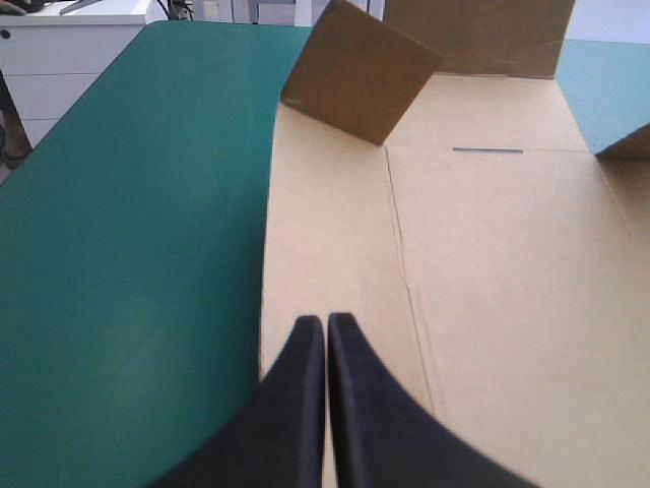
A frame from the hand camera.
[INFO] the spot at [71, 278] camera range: 0.36 metres
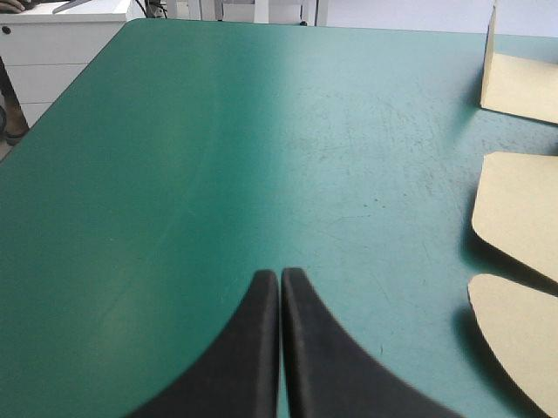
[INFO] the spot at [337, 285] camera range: 0.33 metres
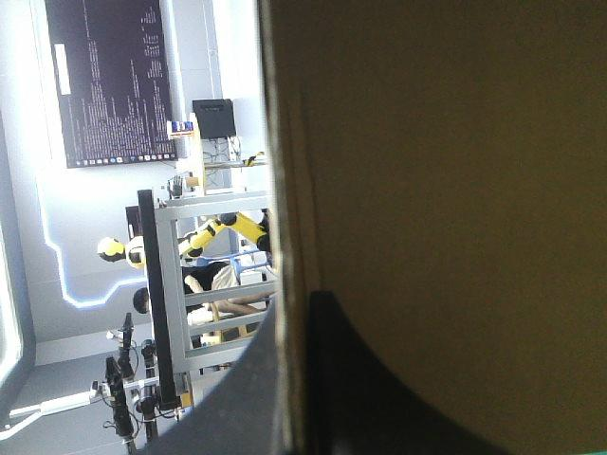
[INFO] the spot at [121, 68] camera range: 4.66 metres
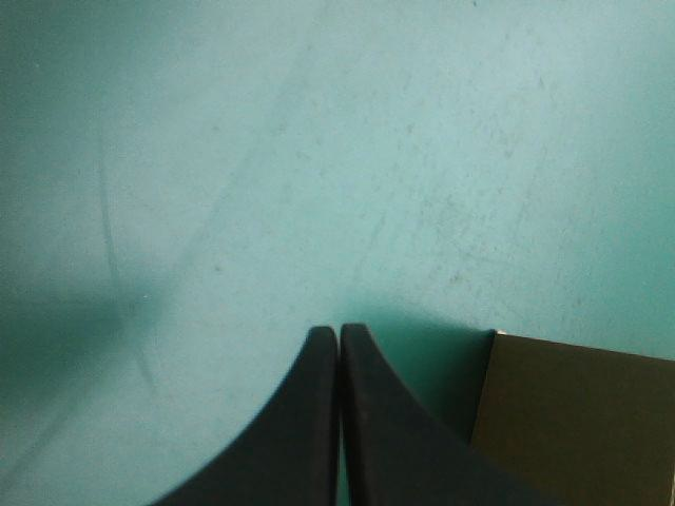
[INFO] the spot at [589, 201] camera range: 0.35 metres
